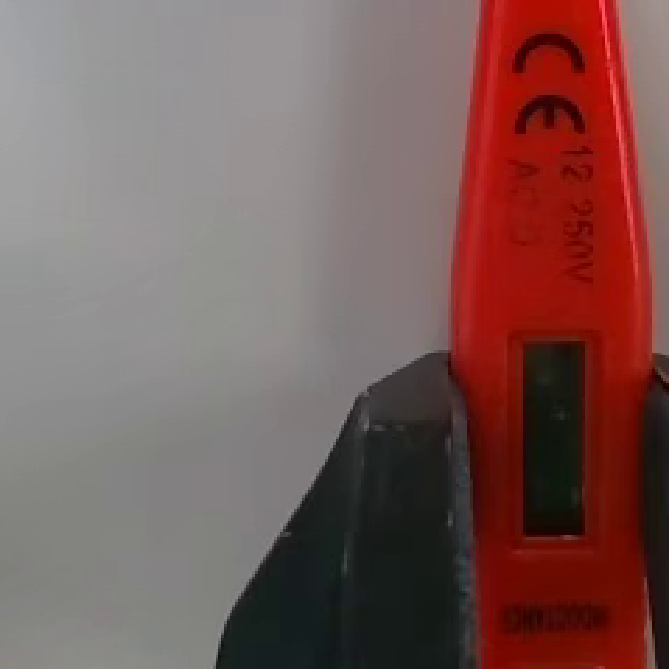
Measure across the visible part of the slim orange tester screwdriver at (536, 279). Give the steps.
Physical span: about 1.5 cm
Endpoints: (454, 279), (648, 279)
Apparent span = 648 - 454 = 194 px
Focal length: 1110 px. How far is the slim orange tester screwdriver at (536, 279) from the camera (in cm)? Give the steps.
Distance = focal length * physical span / apparent span = 1110 * 1.5 / 194 = 8.6 cm
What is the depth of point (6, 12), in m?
0.092
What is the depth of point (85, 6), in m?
0.092
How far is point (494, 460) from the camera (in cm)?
9.0
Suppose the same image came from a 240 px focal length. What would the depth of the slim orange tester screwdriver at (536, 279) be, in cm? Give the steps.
Distance = focal length * physical span / apparent span = 240 * 1.5 / 194 = 1.9 cm
